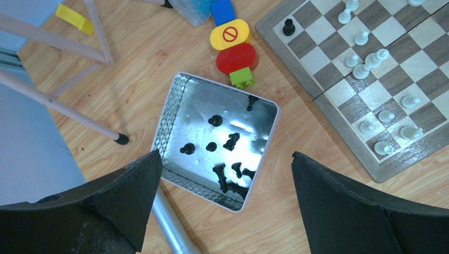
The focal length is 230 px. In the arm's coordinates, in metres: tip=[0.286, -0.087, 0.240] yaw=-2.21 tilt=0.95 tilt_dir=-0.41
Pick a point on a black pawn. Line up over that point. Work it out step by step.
Black pawn: at (289, 28)
Where the gripper would land: (264, 145)
Error right in the image: about 0.033 m
Error up in the image: about 0.165 m
Image right, in the arm's axes = (cos(yaw), sin(yaw)) = (cos(-2.21), sin(-2.21)) = (-0.597, -0.803)
Image up, in the arm's axes = (-sin(yaw), cos(yaw)) = (0.803, -0.597)
Move = error right * image right + error up * image up = 0.033 * (-0.597, -0.803) + 0.165 * (0.803, -0.597) = (0.113, -0.125) m
Target = tip + move = (0.286, -0.087) + (0.113, -0.125) = (0.399, -0.212) m
Distance to move = sqrt(0.113^2 + (-0.125)^2) = 0.169 m
Lined up to begin with (within 0.02 m)? 0.169 >= 0.02, so no
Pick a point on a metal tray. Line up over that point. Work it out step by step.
Metal tray: at (201, 98)
Where the gripper would land: (264, 145)
Error right in the image: about -0.114 m
Error up in the image: about 0.077 m
Image right, in the arm's axes = (cos(yaw), sin(yaw)) = (cos(-2.21), sin(-2.21)) = (-0.597, -0.803)
Image up, in the arm's axes = (-sin(yaw), cos(yaw)) = (0.803, -0.597)
Move = error right * image right + error up * image up = -0.114 * (-0.597, -0.803) + 0.077 * (0.803, -0.597) = (0.130, 0.046) m
Target = tip + move = (0.286, -0.087) + (0.130, 0.046) = (0.416, -0.041) m
Distance to move = sqrt(0.130^2 + 0.046^2) = 0.138 m
Lined up to begin with (within 0.02 m)? 0.138 >= 0.02, so no
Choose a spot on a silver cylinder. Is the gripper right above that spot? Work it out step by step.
Silver cylinder: at (181, 244)
Where the gripper would land: (264, 145)
Error right in the image: about -0.138 m
Error up in the image: about -0.167 m
Image right, in the arm's axes = (cos(yaw), sin(yaw)) = (cos(-2.21), sin(-2.21)) = (-0.597, -0.803)
Image up, in the arm's axes = (-sin(yaw), cos(yaw)) = (0.803, -0.597)
Move = error right * image right + error up * image up = -0.138 * (-0.597, -0.803) + (-0.167) * (0.803, -0.597) = (-0.052, 0.211) m
Target = tip + move = (0.286, -0.087) + (-0.052, 0.211) = (0.234, 0.124) m
Distance to move = sqrt((-0.052)^2 + 0.211^2) = 0.217 m
Lined up (within 0.02 m)? 0.217 >= 0.02, so no
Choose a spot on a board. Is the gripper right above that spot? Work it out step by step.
Board: at (407, 29)
Where the gripper would land: (264, 145)
Error right in the image: about 0.180 m
Error up in the image: about 0.154 m
Image right, in the arm's axes = (cos(yaw), sin(yaw)) = (cos(-2.21), sin(-2.21)) = (-0.597, -0.803)
Image up, in the arm's axes = (-sin(yaw), cos(yaw)) = (0.803, -0.597)
Move = error right * image right + error up * image up = 0.180 * (-0.597, -0.803) + 0.154 * (0.803, -0.597) = (0.016, -0.236) m
Target = tip + move = (0.286, -0.087) + (0.016, -0.236) = (0.302, -0.323) m
Distance to move = sqrt(0.016^2 + (-0.236)^2) = 0.237 m
Lined up (within 0.02 m)? 0.237 >= 0.02, so no
